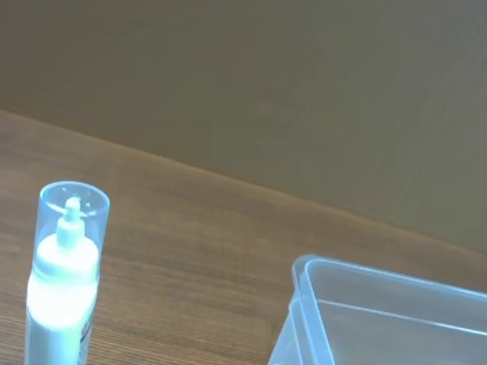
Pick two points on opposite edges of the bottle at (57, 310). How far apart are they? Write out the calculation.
Physical size ~ 2.9 cm
Opposite edges: (27, 306), (93, 315)
Size in the image = sqrt((93 - 27)**2 + (315 - 306)**2) = 67 px
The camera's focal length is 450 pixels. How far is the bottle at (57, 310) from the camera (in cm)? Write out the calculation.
Distance = focal length * physical size / size in the image = 450 * 2.9 / 67 = 19.5 cm
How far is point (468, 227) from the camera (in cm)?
66.2
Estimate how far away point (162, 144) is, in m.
0.58
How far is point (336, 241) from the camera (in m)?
0.56
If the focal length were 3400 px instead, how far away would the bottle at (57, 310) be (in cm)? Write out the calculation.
Distance = focal length * physical size / size in the image = 3400 * 2.9 / 67 = 147.2 cm
